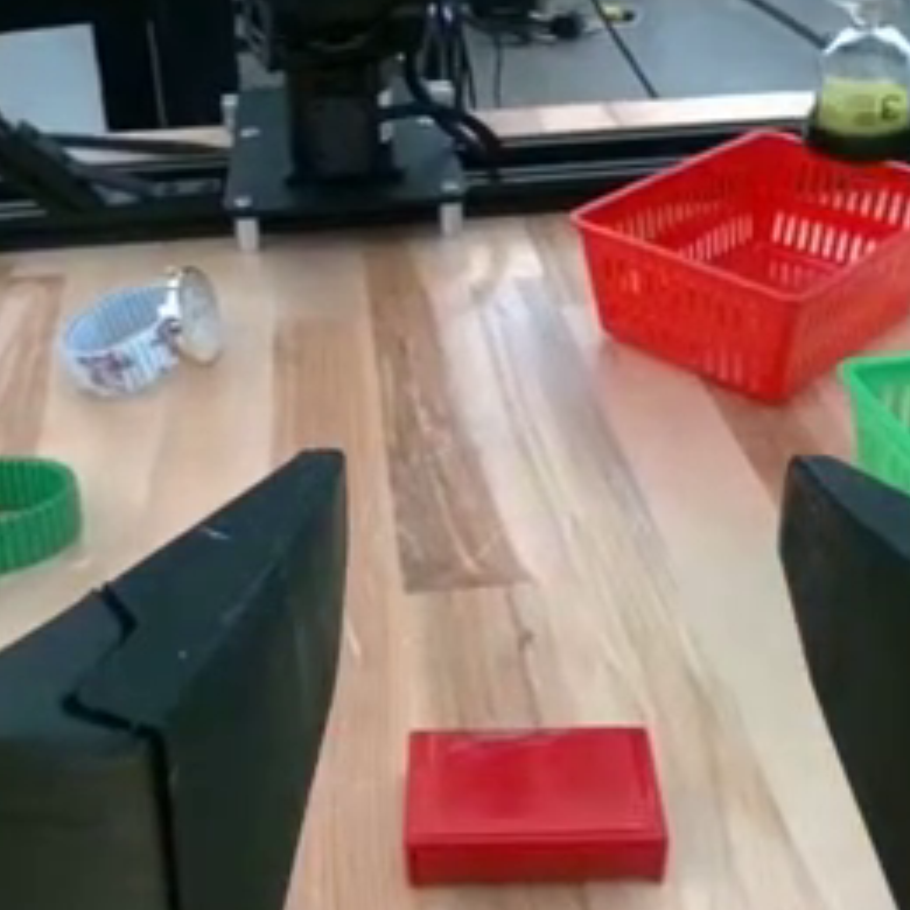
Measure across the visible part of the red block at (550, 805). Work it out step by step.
True span: about 6.1 cm
Edge pixels: (406, 808), (658, 804)
Span in pixels = sqrt((658 - 406)^2 + (808 - 804)^2) = 252 px
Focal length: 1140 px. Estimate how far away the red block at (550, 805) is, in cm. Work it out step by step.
Distance from the camera = focal length * true span / span in pixels = 1140 * 6.1 / 252 = 27.6 cm
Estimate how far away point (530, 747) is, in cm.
28.9
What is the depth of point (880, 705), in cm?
8.6
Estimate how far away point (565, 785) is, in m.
0.28
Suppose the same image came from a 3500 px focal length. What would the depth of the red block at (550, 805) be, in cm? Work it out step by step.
Distance from the camera = focal length * true span / span in pixels = 3500 * 6.1 / 252 = 84.7 cm
